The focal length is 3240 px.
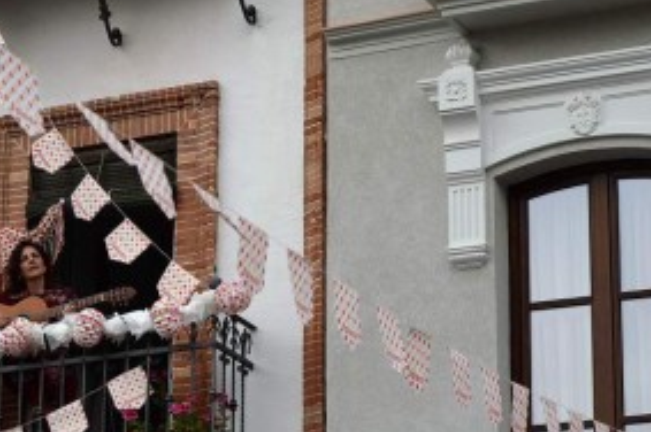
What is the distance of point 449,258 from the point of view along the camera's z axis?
60.4 feet

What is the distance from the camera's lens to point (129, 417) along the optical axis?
1865 centimetres

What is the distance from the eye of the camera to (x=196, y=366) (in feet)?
61.2

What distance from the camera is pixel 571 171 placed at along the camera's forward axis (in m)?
18.7

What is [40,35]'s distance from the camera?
20162 millimetres

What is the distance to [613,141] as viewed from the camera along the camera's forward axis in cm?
1832

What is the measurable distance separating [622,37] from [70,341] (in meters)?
3.61

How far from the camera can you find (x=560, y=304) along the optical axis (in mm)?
18361

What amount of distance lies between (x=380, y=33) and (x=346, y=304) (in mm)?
2337

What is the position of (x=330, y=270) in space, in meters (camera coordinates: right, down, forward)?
(0.03, 0.31, 18.62)

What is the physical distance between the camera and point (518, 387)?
17.4 metres

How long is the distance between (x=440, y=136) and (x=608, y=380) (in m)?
1.79

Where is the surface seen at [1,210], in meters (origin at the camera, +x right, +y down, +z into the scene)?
(-1.99, -0.04, 19.88)

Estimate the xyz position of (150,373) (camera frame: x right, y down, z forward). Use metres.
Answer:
(-1.02, 0.92, 18.89)

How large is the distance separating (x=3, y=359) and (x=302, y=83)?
95.1 inches

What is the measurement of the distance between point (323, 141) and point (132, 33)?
1.61m

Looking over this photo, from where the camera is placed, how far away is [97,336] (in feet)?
60.8

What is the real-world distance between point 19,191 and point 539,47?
3458 mm
